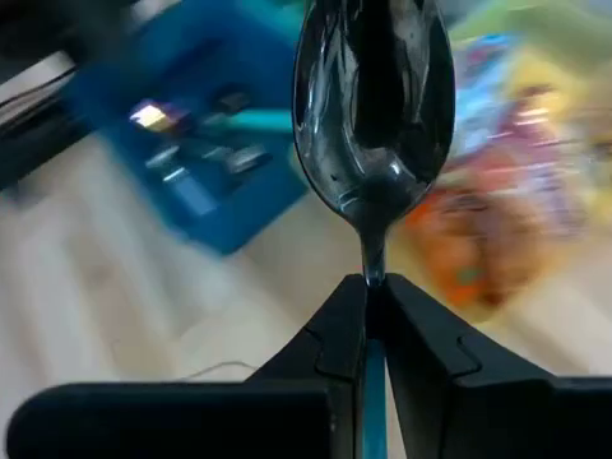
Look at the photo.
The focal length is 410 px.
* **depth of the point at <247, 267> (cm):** 34.9
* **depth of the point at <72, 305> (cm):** 37.7
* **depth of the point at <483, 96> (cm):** 23.3
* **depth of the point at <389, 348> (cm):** 9.2
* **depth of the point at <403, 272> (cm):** 29.9
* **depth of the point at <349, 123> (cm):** 10.3
